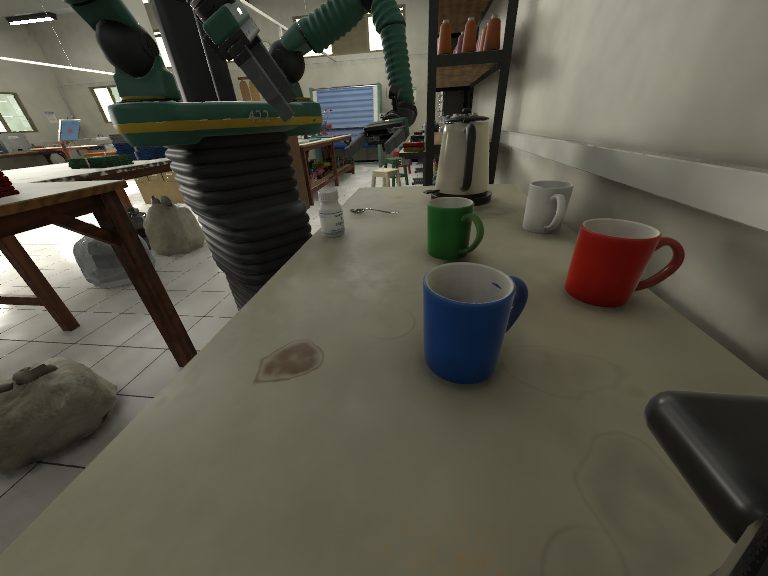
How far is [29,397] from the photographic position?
3.461ft

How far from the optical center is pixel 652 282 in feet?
1.202

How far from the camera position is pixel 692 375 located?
273mm

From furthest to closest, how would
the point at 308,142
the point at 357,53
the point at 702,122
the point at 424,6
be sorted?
the point at 357,53 → the point at 424,6 → the point at 308,142 → the point at 702,122

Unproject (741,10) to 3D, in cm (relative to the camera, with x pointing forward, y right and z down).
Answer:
(33.2, 41.4, -32.1)

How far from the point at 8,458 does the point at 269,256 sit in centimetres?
117.5

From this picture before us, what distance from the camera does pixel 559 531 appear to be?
17.7cm

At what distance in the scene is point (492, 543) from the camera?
0.173 meters

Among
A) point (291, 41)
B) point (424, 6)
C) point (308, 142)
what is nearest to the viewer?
point (291, 41)

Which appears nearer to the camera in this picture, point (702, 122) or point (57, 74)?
point (702, 122)

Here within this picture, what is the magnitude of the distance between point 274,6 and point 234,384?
31.748ft

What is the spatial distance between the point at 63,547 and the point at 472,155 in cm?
83.5

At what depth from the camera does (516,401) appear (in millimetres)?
258

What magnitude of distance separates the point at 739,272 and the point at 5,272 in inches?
180.54

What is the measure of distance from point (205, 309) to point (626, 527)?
2232mm

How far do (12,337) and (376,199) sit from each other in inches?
98.32

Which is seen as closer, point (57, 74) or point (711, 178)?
point (711, 178)

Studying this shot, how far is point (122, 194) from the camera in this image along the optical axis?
3.143 m

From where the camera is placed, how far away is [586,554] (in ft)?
0.547

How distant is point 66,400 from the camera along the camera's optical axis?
108.2cm

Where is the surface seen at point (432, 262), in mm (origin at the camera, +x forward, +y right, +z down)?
(515, 87, -46)

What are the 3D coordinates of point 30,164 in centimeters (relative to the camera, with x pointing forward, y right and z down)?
(770.7, -951.2, -332.3)
